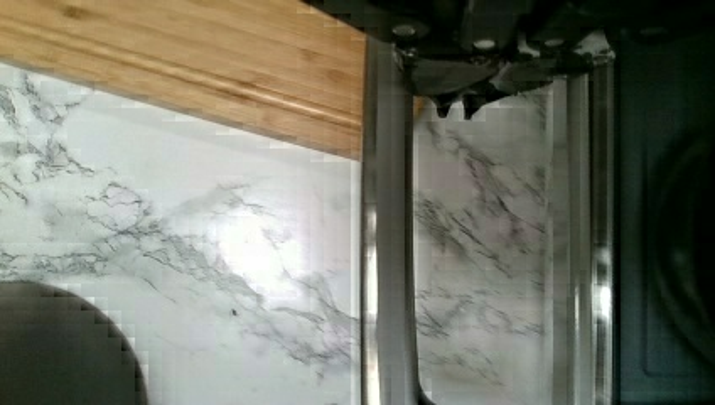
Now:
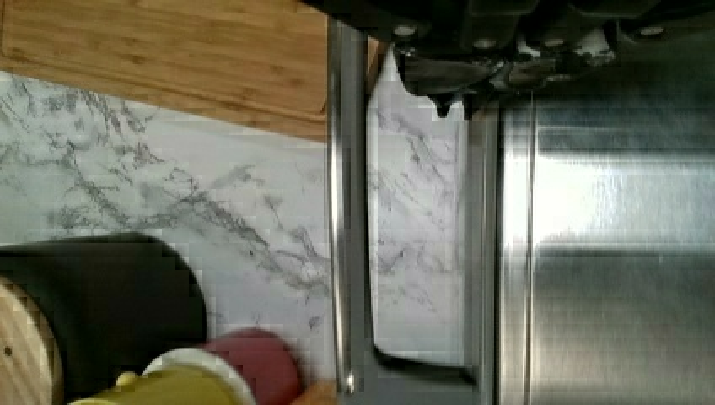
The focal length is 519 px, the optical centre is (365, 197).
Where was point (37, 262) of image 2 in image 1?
out of view
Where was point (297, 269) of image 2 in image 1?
[308, 334]
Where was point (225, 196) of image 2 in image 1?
[196, 228]
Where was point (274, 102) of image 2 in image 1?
[299, 98]
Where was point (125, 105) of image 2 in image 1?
[29, 81]
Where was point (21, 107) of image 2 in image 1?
out of view
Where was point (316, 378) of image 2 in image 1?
out of view
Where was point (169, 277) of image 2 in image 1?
[101, 352]
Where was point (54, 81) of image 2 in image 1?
out of view
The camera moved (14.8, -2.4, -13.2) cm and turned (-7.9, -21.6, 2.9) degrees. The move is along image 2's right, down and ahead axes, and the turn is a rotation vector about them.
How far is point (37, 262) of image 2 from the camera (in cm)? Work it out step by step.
Match in image 1: out of view, so can't triangulate
Estimated depth ~ 37.4 cm
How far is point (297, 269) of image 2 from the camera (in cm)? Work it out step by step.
Match in image 1: (308, 334)
Lens distortion: small
With the camera's turn undone = (308, 334) rotated by (7.9, 21.6, -2.9) degrees = (512, 260)
Shift in x = 512 - 297 = 215 px
Pixels from centre = 512 - 365 = 147 px
Depth = (focal length * move right - pixels from centre * move ahead) / shift = (519 * 14.8 - 147 * (-13.2)) / 215 = (7681.2 - (-1940.4)) / 215 = 9621.6 / 215 = 44.8 cm
